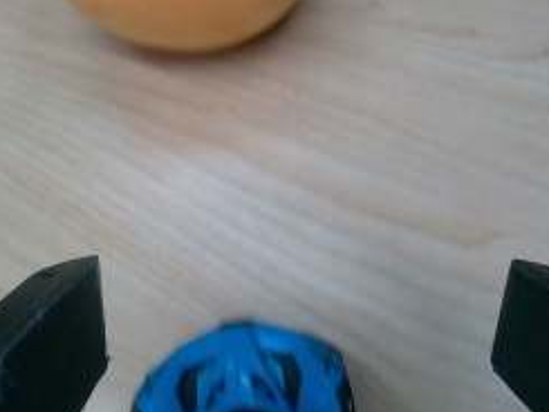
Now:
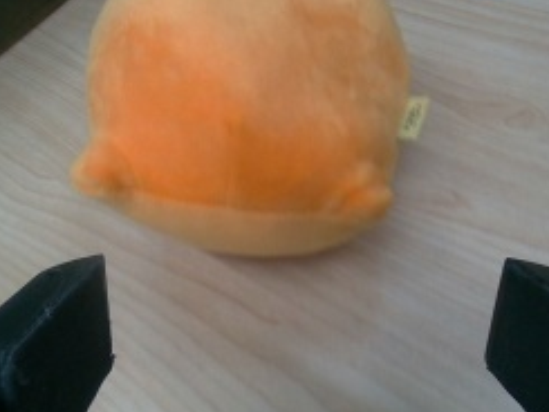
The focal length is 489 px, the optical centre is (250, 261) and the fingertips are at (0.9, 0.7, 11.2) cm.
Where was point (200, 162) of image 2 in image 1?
out of view
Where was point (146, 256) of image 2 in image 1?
[93, 74]
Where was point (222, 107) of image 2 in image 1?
out of view
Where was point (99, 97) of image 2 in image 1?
out of view
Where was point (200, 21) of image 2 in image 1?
out of view
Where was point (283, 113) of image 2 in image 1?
out of view
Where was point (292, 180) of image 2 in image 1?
out of view
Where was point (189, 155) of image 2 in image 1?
out of view
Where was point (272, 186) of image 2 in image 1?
out of view
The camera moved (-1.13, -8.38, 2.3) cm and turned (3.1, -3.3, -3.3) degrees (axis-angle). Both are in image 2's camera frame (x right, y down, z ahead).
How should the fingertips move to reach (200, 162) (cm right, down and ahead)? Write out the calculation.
Match in image 1: out of view, so can't triangulate
Depth ≈ 15.7 cm
Right of the camera = (x - centre x) * depth / focal length = (200 - 250) * 15.7 / 489 = -1.6 cm
Down from the camera = (y - centre y) * depth / focal length = (162 - 261) * 15.7 / 489 = -3.2 cm
From the fingertips = (right, down, depth) - fingertips = (-1.6, -3.2, 15.7) - (0.9, 0.7, 11.2) = (-2.5, -3.9, 4.5) cm
Between the fingers? no
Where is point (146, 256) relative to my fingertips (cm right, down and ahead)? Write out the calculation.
Match in image 1: (93, 74)
Lens distortion: small
Corrected for the turn = (93, 74) rotated by (-3.1, 3.3, 3.3) degrees = (136, 99)
Shift in y = 99 - 256 = -157 px
Pixels from centre = 99 - 261 = -162 px
Depth = (focal length * move down - pixels from centre * move ahead) / shift = (489 * (-8.38) - (-162) * 2.3) / (-157) = (-4097.82 - (-372.6)) / (-157) = -3725.22 / (-157) = 23.7 cm
Right of the camera = (x - centre x) * depth / focal length = (146 - 250) * 23.7 / 489 = -5.0 cm
Down from the camera = (y - centre y) * depth / focal length = (256 - 261) * 23.7 / 489 = -0.2 cm
From the fingertips = (right, down, depth) - fingertips = (-5.0, -0.2, 23.7) - (0.9, 0.7, 11.2) = (-5.9, -0.9, 12.5) cm
Between the fingers? no
